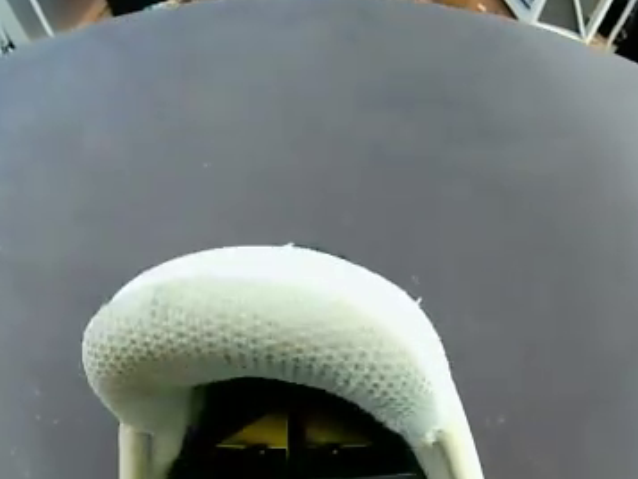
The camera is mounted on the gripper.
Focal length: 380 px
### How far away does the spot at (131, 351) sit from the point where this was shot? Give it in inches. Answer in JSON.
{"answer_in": 2}

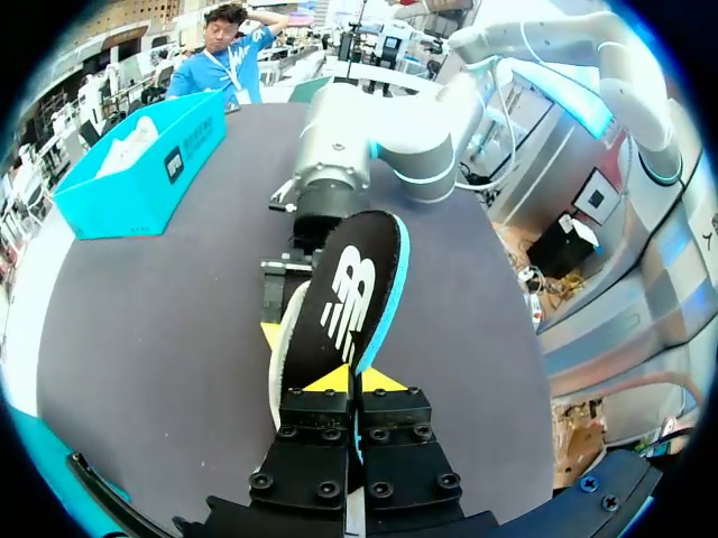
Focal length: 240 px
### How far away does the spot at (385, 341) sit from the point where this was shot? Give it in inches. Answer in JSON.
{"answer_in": 11}

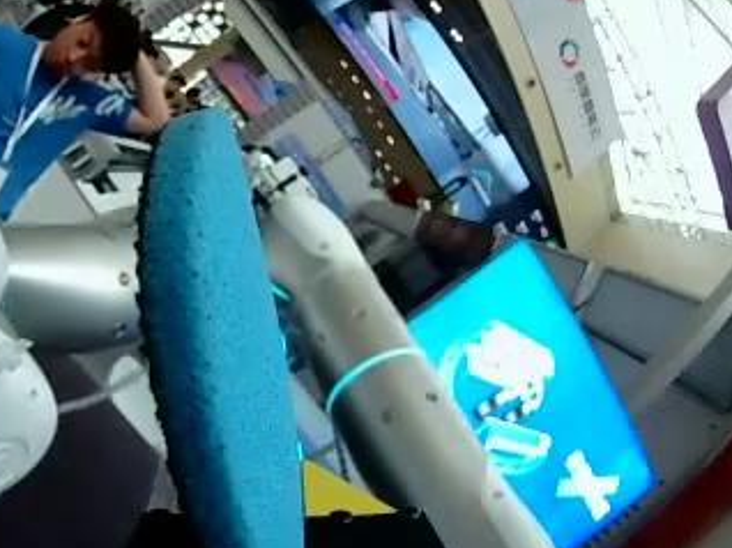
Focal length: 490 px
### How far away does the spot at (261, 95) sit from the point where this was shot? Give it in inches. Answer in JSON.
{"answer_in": 220}

